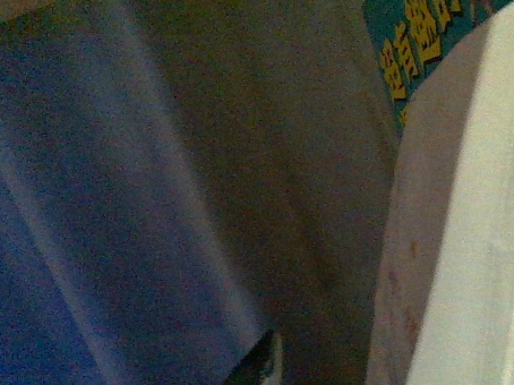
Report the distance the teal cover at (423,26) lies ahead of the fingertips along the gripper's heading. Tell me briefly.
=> Around 10.3 cm forward.
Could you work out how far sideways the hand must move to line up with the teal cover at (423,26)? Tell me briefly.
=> That's 2.8 cm to the right.
